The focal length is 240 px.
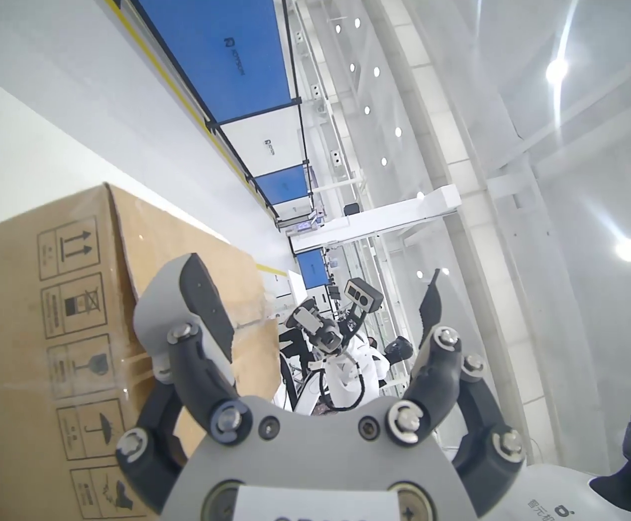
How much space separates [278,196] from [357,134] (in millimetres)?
3571

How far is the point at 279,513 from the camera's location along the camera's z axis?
42 millimetres

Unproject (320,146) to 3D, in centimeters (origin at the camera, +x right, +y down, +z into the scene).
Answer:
(14.4, -311.6, 643.2)

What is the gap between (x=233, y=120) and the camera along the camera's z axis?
2.647 meters

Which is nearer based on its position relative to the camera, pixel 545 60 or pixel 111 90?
pixel 111 90

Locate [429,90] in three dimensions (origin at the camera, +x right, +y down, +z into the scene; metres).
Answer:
(2.407, -3.613, 4.837)

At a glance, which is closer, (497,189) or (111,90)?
(111,90)

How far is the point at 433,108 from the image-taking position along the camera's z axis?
4805 millimetres

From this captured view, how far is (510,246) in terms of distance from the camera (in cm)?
450.4

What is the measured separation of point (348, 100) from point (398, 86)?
5.580ft

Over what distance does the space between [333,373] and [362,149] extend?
713.0 centimetres

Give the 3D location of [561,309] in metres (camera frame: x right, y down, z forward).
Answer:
(4.424, 0.889, 3.908)

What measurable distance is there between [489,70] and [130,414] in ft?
19.963

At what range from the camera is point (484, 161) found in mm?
4633

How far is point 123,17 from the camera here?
54.88 inches

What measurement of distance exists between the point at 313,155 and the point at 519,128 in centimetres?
442.8

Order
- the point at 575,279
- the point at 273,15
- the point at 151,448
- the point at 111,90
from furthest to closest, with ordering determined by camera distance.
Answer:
the point at 575,279 → the point at 273,15 → the point at 111,90 → the point at 151,448

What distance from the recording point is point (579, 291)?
11.691 ft

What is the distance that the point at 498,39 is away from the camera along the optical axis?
352.7 centimetres

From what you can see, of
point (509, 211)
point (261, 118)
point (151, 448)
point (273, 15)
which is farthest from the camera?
point (509, 211)

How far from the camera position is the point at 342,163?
667.9 centimetres

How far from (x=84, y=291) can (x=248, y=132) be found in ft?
10.623

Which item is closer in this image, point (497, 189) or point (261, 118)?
point (261, 118)
